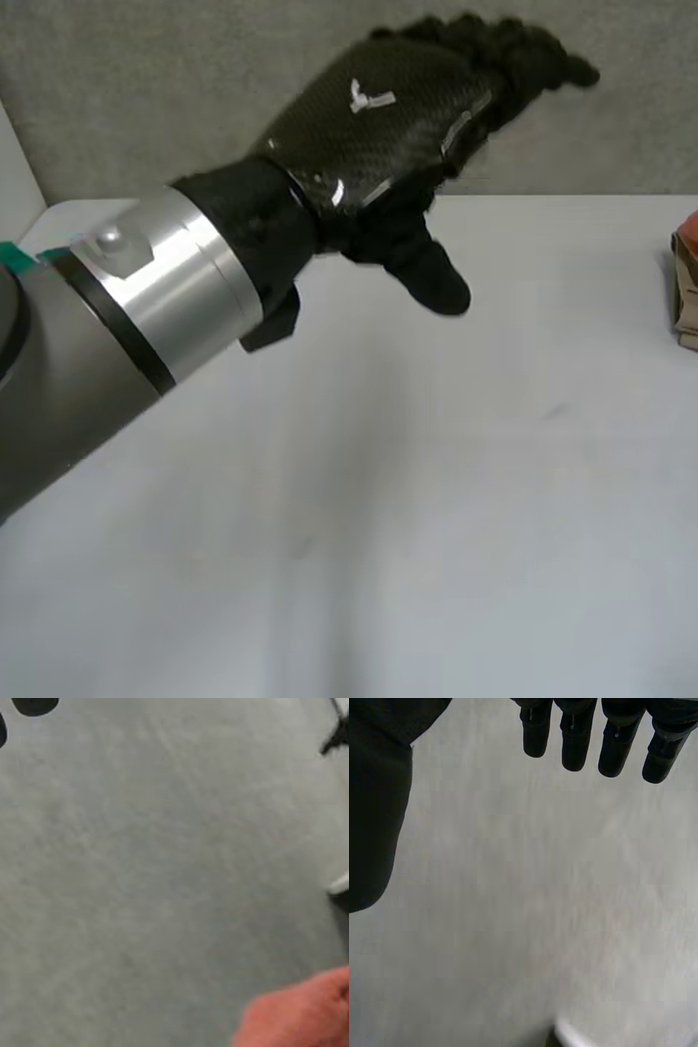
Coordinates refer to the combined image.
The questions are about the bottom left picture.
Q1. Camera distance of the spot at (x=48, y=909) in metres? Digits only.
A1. 0.91

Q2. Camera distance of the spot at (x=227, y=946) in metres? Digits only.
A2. 1.23

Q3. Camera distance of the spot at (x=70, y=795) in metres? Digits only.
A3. 1.05

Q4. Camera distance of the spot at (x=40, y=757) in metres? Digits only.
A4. 1.03

